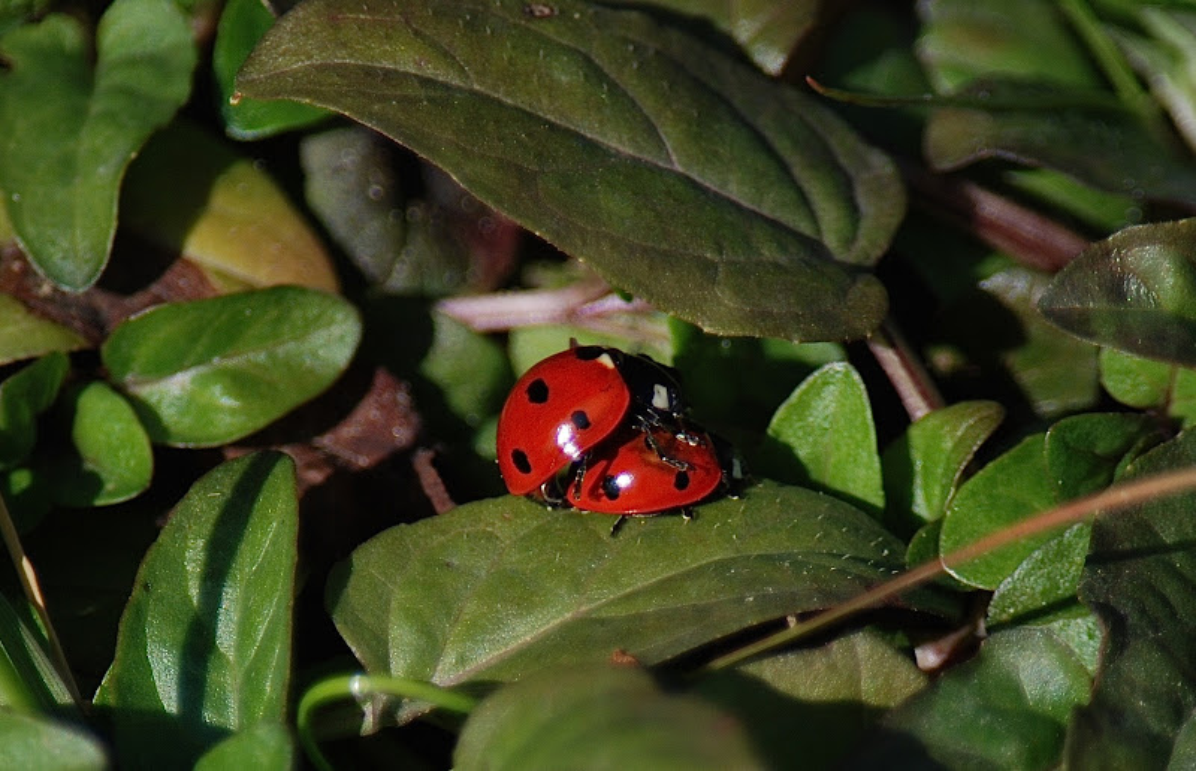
Q1. In three-dimensional space, how far apart are the ladybug located at column 579, row 410 and the mating ladybug pair located at column 606, row 435?
A1. 0.2cm.

Q2. If I'm looking through this camera, how far away is the mating ladybug pair?
A2. 8.1cm.

Q3. The green leaf located at column 592, row 581 is how far from the surface at column 26, row 311?
A3. 2.9cm.

Q4. depth from camera for the ladybug located at column 579, row 410
A4. 8.0cm.

Q5. Find the depth of the green leaf located at column 592, row 581.
A5. 7.4cm.

Q6. Tell me which of the surface at column 580, row 230 and the surface at column 763, row 9 sits nearer to the lens.
A6. The surface at column 580, row 230.

Q7. From where this photo was taken, how far away is the surface at column 26, row 311?
A7. 8.4cm.

